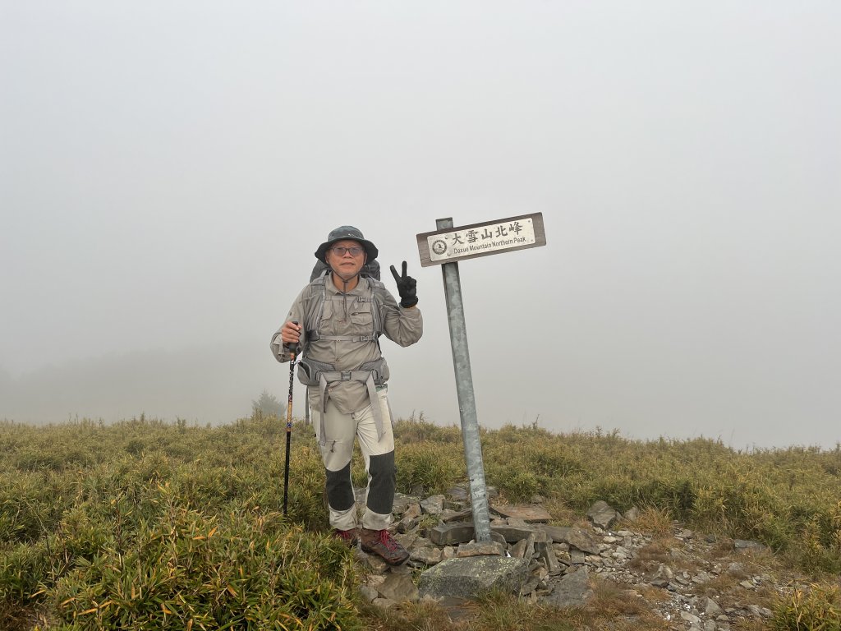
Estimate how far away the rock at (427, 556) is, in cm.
544.1
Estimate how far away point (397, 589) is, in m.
4.74
